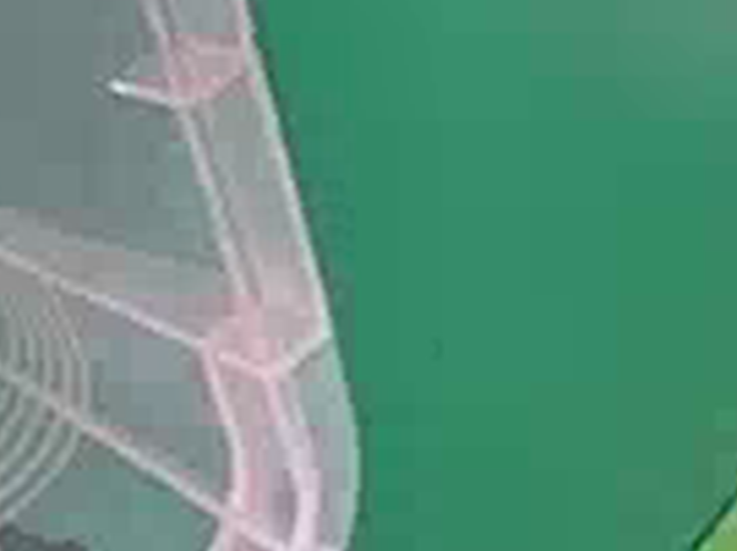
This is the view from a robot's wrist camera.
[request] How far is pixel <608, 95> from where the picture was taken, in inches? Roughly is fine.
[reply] Roughly 20 inches from the viewpoint.
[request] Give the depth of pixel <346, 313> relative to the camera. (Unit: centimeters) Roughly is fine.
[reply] I'd estimate 43 centimeters.
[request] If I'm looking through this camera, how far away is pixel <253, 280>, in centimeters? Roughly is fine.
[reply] 17 centimeters.
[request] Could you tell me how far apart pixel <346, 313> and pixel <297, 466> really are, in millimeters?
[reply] Close to 238 millimeters.
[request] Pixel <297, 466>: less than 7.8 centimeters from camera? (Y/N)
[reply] N
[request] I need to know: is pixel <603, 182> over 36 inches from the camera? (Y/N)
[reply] N
